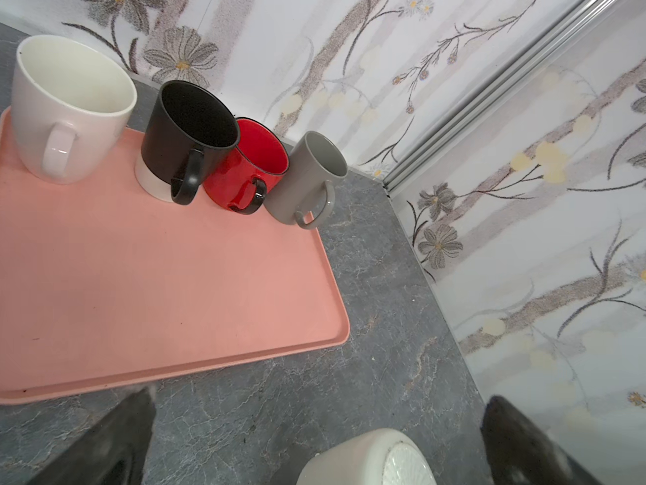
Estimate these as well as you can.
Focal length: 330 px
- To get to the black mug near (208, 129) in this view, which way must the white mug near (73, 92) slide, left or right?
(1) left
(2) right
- 2
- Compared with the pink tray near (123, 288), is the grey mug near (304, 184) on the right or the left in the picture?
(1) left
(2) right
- 2
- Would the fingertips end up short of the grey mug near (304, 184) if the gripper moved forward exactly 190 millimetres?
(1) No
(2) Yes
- 2
